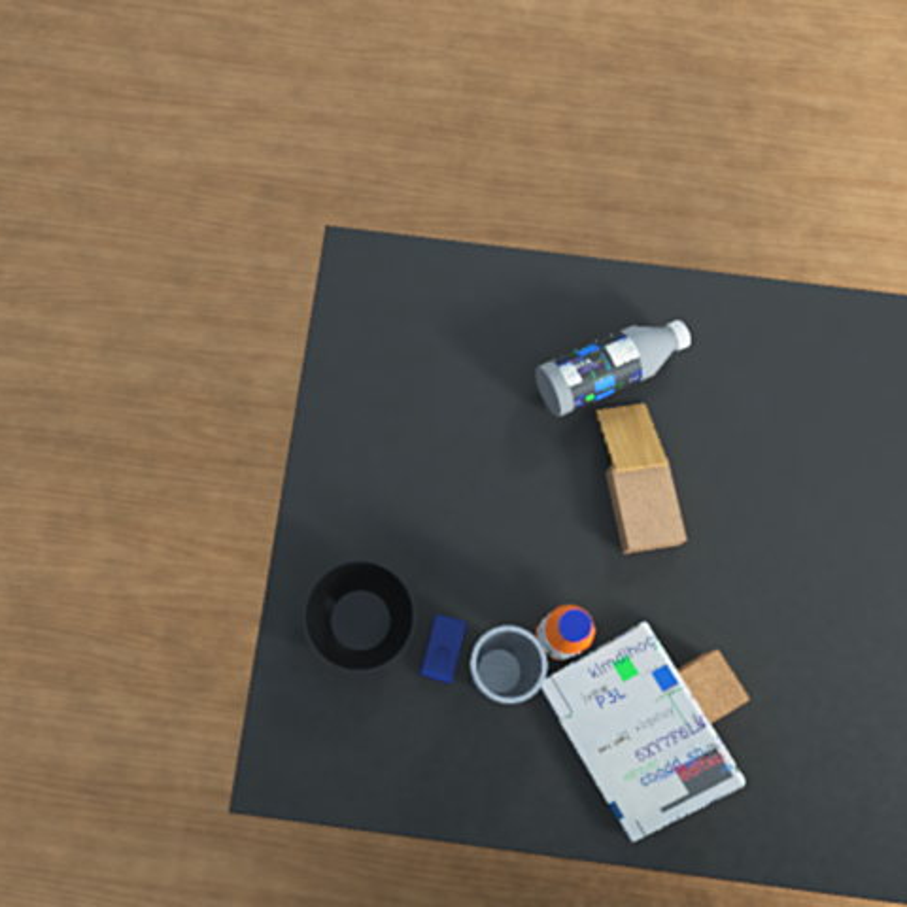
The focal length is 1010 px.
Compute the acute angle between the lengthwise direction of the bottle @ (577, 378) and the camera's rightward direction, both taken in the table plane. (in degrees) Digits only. 25
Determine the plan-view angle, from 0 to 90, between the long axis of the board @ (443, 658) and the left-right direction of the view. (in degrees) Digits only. 76
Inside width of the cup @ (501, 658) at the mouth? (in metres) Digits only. 0.063
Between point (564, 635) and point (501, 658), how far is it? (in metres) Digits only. 0.112
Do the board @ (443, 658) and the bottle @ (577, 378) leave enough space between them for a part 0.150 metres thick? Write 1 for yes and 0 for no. 1
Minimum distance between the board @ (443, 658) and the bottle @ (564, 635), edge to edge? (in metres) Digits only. 0.073
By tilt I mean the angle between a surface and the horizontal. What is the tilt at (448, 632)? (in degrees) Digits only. 0
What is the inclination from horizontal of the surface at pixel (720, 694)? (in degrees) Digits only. 0
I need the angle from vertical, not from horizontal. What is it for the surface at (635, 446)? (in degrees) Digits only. 69
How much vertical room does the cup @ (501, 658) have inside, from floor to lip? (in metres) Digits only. 0.091
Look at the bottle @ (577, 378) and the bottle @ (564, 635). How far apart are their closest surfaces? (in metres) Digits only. 0.209
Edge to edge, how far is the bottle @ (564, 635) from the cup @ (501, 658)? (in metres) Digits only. 0.014
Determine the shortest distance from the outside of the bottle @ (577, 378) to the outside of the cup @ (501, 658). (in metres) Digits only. 0.244
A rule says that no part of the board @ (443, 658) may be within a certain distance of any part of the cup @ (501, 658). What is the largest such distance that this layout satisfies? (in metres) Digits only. 0.017
